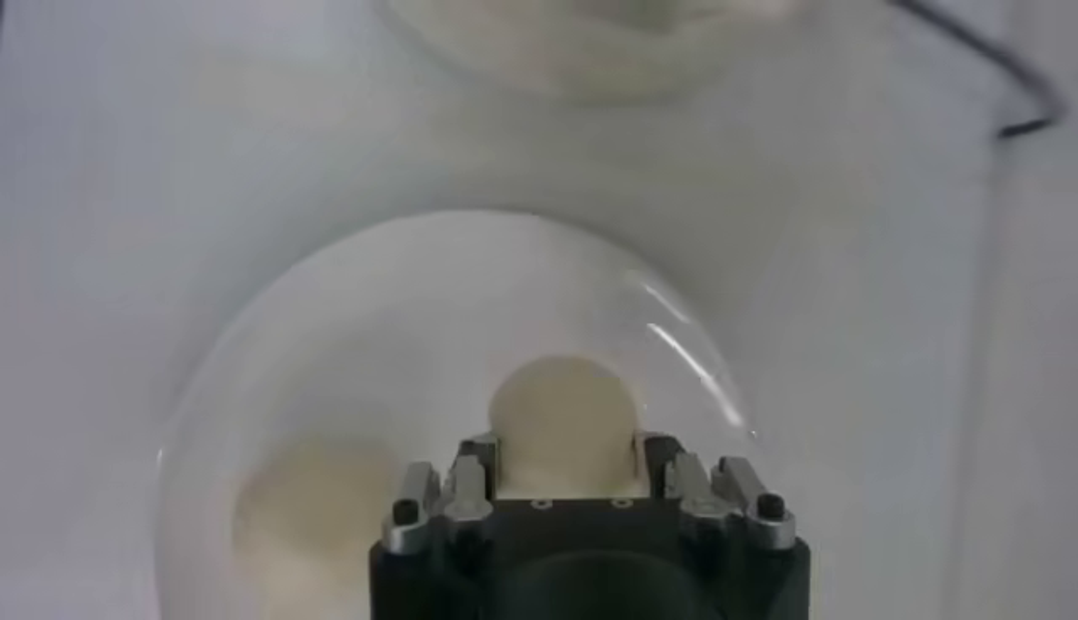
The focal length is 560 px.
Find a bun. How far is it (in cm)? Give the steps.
Position in the image: (565, 406)
Edge pixels: (498, 439), (636, 421)
Span in pixels = √((636 − 498)² + (439 − 421)²) = 139 px
Physical span ≈ 5.4 cm
Distance from the camera = focal length × physical span / span in pixels = 560 × 5.4 / 139 = 21.8 cm
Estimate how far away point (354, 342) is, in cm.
27.3
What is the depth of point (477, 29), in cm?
28.6
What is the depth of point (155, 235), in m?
0.260
